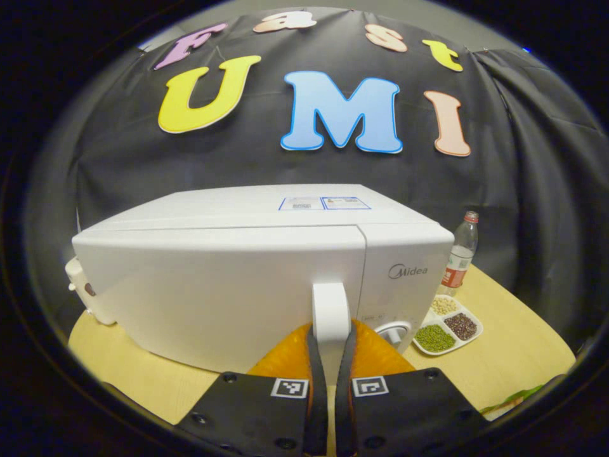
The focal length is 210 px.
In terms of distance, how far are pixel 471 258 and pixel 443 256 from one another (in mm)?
329

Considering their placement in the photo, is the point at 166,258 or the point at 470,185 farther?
the point at 470,185

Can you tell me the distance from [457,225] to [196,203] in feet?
2.499

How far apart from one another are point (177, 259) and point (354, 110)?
24.13 inches

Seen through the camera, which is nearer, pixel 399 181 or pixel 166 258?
pixel 166 258

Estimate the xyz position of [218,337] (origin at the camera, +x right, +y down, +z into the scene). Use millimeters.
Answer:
(-85, 115, 154)

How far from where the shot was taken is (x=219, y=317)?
14.3 centimetres

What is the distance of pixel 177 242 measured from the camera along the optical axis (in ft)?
0.397

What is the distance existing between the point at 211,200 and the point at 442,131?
73.5 centimetres

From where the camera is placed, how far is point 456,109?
0.475 metres

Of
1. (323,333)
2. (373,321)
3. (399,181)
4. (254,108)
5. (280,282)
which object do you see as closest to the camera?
(323,333)

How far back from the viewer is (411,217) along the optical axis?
0.157 m

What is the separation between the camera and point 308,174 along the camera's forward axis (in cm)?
54.7

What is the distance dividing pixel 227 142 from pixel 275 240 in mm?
506

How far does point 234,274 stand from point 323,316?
65 mm

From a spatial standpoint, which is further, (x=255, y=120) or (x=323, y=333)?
(x=255, y=120)

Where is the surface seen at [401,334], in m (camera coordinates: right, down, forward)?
(0.090, 0.118, 0.155)

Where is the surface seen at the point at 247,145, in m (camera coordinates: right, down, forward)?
(-0.163, -0.260, 0.505)

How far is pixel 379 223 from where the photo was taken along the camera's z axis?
0.466ft

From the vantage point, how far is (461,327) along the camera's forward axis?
26.4 centimetres

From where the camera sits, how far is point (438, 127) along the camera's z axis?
0.505m

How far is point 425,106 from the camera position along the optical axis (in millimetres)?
485

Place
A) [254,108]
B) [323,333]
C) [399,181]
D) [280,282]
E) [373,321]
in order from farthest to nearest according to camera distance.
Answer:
[399,181] → [254,108] → [373,321] → [280,282] → [323,333]
